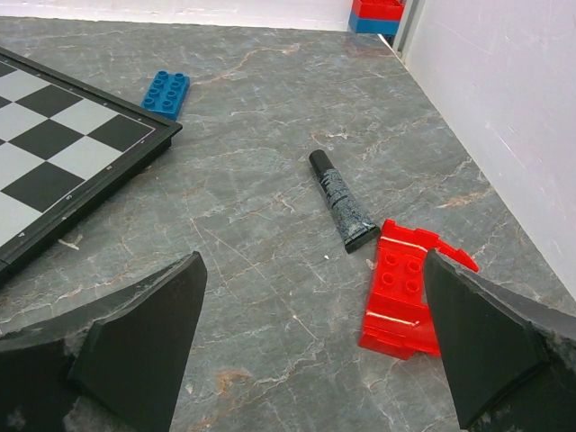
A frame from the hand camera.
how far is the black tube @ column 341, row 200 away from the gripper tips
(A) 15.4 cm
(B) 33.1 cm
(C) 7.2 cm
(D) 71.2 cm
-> (A) 15.4 cm
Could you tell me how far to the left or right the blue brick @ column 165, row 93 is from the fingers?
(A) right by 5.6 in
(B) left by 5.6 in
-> (B) left by 5.6 in
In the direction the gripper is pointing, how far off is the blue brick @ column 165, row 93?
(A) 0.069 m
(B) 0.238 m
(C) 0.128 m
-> (B) 0.238 m
